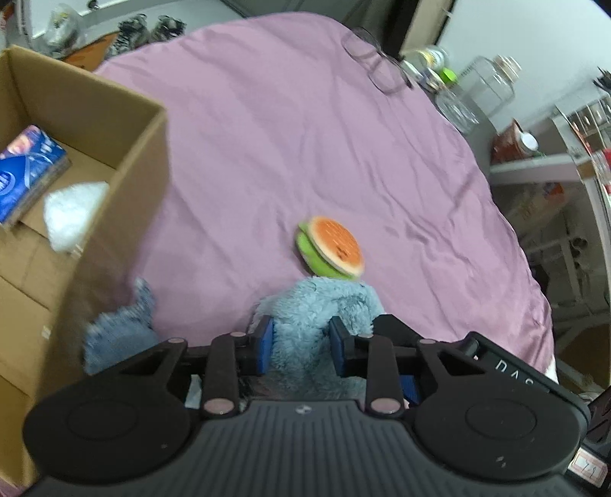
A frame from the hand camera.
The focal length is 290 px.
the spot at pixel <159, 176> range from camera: 0.147 m
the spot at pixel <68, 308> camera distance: 0.085 m
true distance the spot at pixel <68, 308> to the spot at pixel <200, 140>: 0.181 m
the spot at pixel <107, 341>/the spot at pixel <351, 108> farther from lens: the spot at pixel <351, 108>
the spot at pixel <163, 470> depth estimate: 0.037 m
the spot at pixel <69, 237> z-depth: 0.126 m
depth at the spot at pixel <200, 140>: 0.221 m
